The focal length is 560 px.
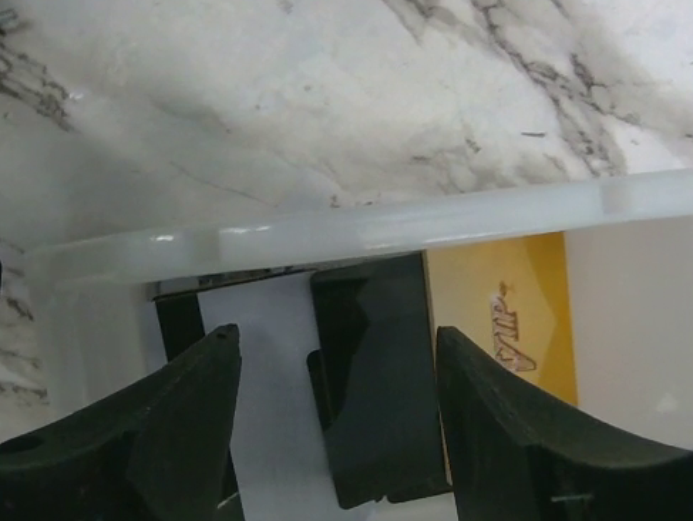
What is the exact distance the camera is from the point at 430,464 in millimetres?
185

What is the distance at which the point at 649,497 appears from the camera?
4.1 centimetres

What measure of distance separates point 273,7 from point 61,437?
0.16 m

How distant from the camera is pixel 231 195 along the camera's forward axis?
0.625ft

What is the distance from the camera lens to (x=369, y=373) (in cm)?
17.9

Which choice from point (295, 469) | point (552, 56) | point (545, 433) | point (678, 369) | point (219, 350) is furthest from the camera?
point (552, 56)

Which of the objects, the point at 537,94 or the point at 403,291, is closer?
the point at 403,291

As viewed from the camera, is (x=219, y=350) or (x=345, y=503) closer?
(x=219, y=350)

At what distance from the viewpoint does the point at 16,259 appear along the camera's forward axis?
0.18 meters

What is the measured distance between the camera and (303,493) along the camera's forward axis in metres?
0.18

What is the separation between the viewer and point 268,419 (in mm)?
177

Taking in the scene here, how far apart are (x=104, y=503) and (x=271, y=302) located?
0.11 meters

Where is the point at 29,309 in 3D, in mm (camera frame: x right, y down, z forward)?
(-105, 16, 186)

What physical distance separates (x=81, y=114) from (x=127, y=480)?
14.7 centimetres

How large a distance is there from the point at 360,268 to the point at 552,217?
0.229 ft

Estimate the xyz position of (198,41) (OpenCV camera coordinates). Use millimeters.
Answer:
(-49, -73, 187)

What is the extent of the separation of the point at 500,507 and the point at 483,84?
0.520 ft

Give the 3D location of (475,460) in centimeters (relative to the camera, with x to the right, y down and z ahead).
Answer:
(2.1, 3.3, 9.0)

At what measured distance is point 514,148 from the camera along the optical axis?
0.656ft

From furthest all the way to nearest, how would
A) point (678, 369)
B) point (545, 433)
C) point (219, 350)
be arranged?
point (678, 369)
point (219, 350)
point (545, 433)

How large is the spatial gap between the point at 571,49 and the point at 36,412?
22.6cm

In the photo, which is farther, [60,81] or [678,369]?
[60,81]

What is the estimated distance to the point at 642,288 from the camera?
16.0 centimetres
